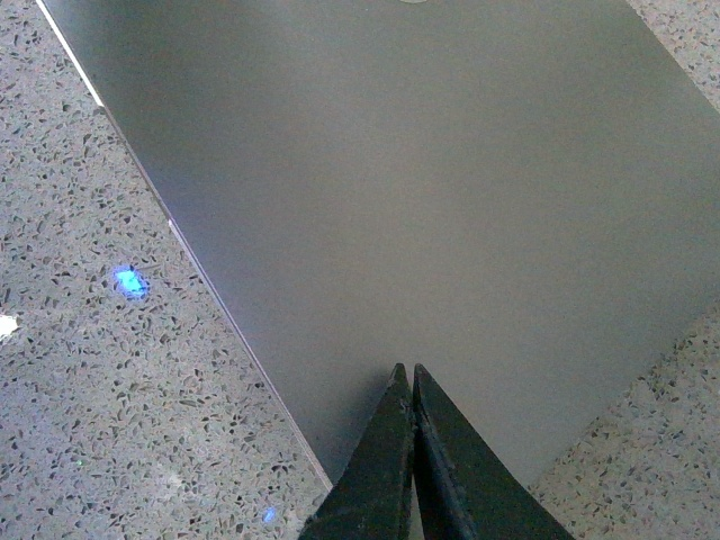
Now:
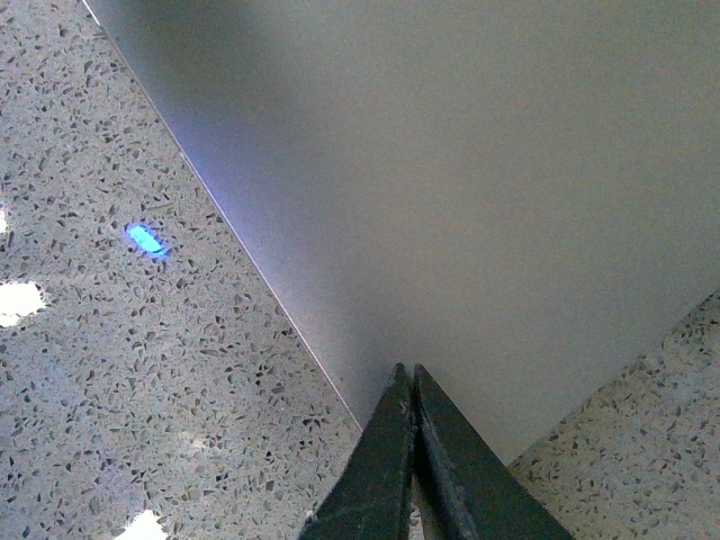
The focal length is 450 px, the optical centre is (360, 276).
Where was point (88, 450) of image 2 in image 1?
[70, 495]
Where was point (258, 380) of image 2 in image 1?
[231, 429]
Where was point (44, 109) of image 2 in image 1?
[45, 177]
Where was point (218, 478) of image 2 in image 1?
[192, 521]
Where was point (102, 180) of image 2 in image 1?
[95, 242]
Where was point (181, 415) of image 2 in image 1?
[160, 462]
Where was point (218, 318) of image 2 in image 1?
[197, 372]
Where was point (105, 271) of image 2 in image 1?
[94, 326]
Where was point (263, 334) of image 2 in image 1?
[238, 386]
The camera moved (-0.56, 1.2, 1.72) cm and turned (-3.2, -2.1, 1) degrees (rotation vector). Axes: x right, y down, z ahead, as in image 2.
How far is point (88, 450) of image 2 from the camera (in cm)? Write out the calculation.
In image 1: (70, 495)
Lens distortion: small
Without the rotation = (70, 495) rotated by (3.2, 2.1, -1) degrees = (103, 465)
Parallax in x = 103 - 88 = 15 px
Pixels from centre = 103 - 360 = -257 px
Depth = (focal length × move right - pixels from centre × move ahead) / parallax = (450 × (-0.56) - (-257) × 1.72) / 15 = (-252 - (-442.04)) / 15 = 190.04 / 15 = 12.7 cm
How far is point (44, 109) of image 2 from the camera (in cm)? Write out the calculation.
In image 1: (45, 177)
Lens distortion: small
Without the rotation = (45, 177) rotated by (3.2, 2.1, -1) degrees = (63, 158)
Parallax in y = 158 - 109 = 49 px
Pixels from centre = 158 - 276 = -118 px
Depth = (focal length × move down - pixels from centre × move ahead) / parallax = (450 × 1.2 - (-118) × 1.72) / 49 = (540 - (-202.96)) / 49 = 742.96 / 49 = 15.2 cm
